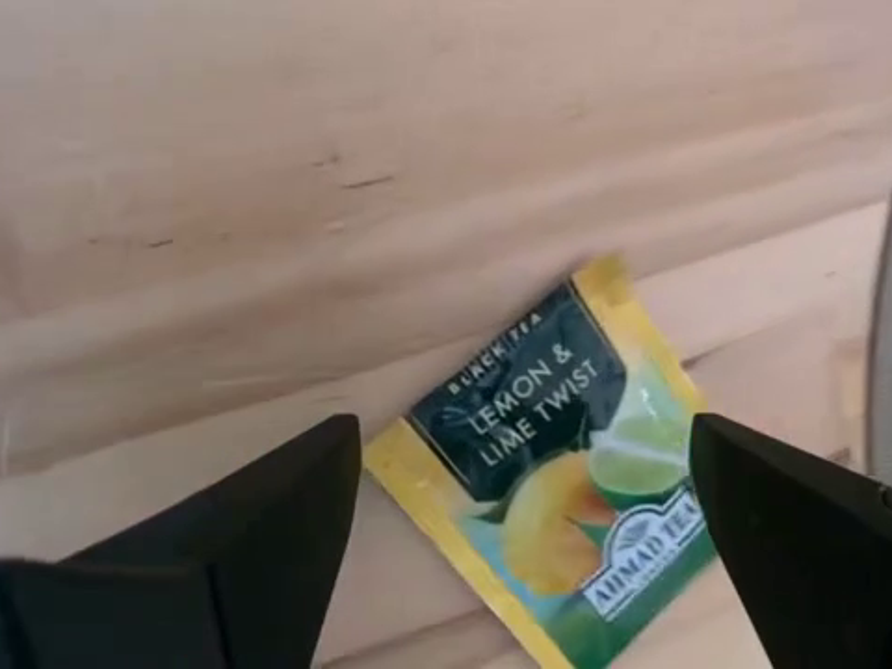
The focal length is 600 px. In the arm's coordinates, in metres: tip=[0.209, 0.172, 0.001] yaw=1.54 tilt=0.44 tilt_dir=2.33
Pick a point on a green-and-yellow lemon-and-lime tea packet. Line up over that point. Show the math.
Green-and-yellow lemon-and-lime tea packet: pixel (530, 463)
Where the gripper would land: (506, 431)
Gap right in the image ≈ 0.006 m
Gap up in the image ≈ -0.007 m
Image right, in the arm's axes = (cos(yaw), sin(yaw)) = (cos(1.54), sin(1.54)) = (0.031, 1.000)
Image up, in the arm's axes = (-sin(yaw), cos(yaw)) = (-1.000, 0.031)
Move = gap right × image right + gap up × image up = 0.006 × (0.031, 1.000) + (-0.007) × (-1.000, 0.031) = (0.007, 0.006) m
Goal = tip + move = (0.209, 0.172) + (0.007, 0.006) = (0.216, 0.178) m
Length of the move = √(0.007² + 0.006²) = 0.009 m
Lined up to begin with (within 0.02 m)? 0.009 < 0.02, so yes
